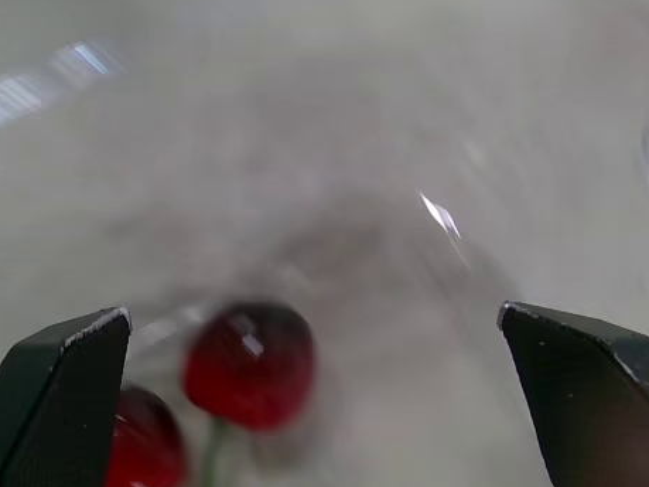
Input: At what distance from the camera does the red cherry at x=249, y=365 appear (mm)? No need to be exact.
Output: 118
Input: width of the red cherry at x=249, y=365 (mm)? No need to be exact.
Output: 27
